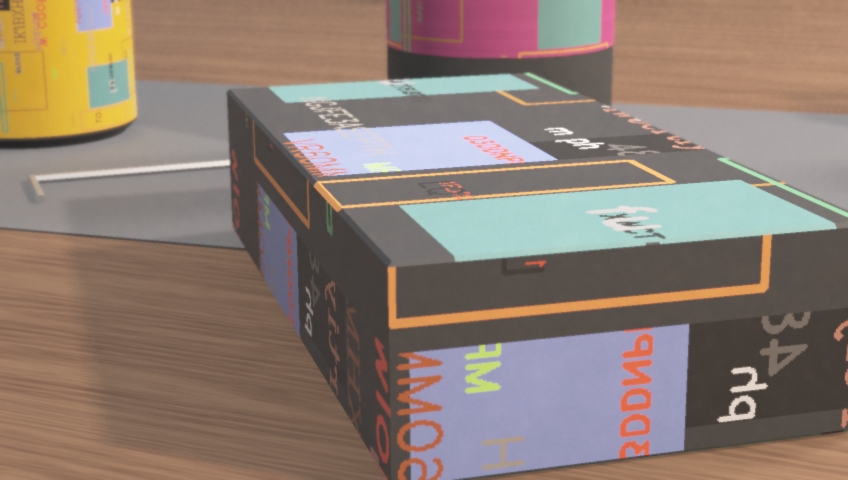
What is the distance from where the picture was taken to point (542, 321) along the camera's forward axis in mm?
248

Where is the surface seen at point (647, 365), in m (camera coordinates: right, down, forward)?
(0.039, 0.022, 0.256)

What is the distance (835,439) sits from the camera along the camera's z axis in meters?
0.270

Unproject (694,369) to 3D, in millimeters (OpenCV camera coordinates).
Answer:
(48, 23, 259)

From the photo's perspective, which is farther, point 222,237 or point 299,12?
point 299,12

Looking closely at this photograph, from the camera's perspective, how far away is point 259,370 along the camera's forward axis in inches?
12.12

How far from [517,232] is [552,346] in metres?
0.021

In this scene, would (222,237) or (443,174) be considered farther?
(222,237)

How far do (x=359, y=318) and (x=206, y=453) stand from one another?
38 millimetres

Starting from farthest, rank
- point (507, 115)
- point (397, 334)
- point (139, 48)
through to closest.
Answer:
point (139, 48) > point (507, 115) > point (397, 334)

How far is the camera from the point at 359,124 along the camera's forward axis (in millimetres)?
352

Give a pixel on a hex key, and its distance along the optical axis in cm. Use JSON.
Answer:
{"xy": [119, 173], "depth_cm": 48.0}

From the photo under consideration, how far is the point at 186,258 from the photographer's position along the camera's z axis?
15.36 inches

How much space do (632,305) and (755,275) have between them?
23mm

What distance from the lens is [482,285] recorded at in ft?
0.799

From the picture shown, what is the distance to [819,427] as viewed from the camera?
0.269 metres

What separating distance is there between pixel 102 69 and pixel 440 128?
0.221 meters

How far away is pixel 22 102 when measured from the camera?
517 millimetres
